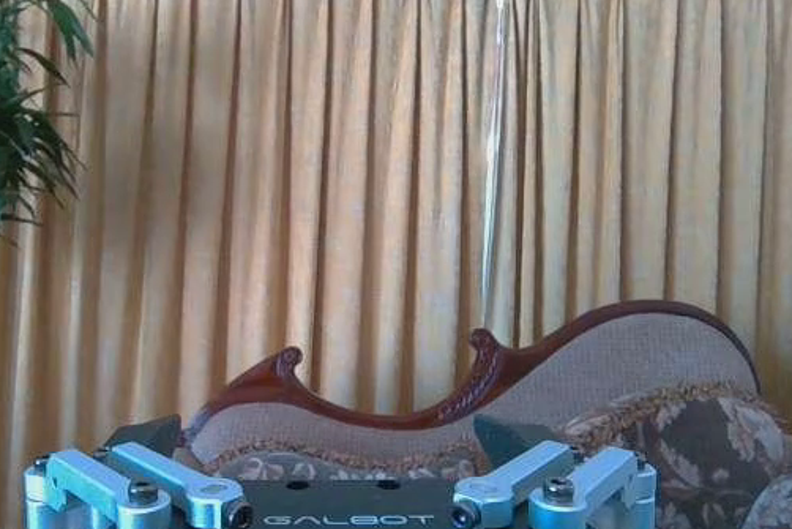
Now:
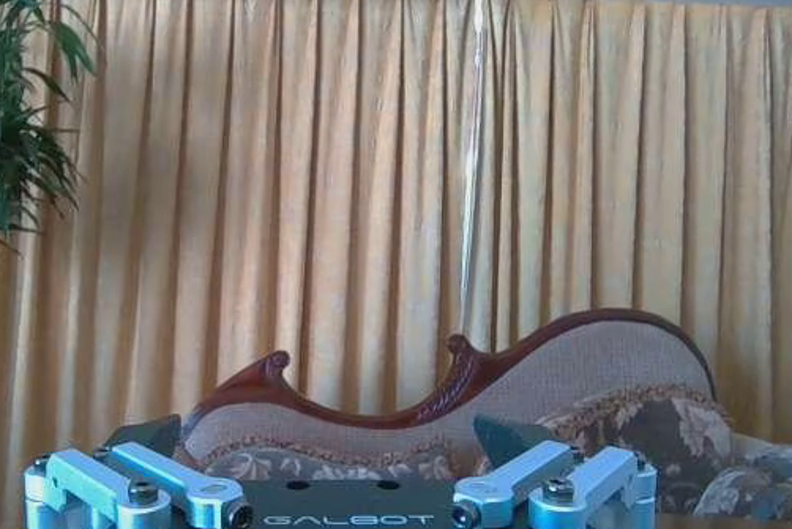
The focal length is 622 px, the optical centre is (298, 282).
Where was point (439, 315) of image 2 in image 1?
[459, 308]
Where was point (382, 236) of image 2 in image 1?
[398, 224]
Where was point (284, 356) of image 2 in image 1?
[296, 352]
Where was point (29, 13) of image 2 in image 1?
out of view
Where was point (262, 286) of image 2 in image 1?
[272, 279]
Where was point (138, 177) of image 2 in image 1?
[141, 165]
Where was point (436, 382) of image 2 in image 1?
[456, 381]
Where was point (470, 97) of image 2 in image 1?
[491, 77]
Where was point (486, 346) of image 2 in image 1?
[510, 342]
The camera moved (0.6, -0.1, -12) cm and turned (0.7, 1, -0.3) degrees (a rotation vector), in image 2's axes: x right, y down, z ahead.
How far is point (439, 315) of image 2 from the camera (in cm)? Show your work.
Same point in image 1: (459, 308)
Lens distortion: small
Corrected for the turn = (459, 308) rotated by (-0.7, -1, 0.3) degrees = (447, 316)
Shift in x = 447 - 439 = 8 px, too small to triangulate
Depth ~ 243.7 cm
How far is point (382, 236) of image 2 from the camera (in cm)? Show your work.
Same point in image 1: (398, 224)
Lens distortion: small
Corrected for the turn = (398, 224) rotated by (-0.7, -1, 0.3) degrees = (387, 232)
Shift in x = 387 - 382 = 5 px, too small to triangulate
Depth ~ 245.3 cm
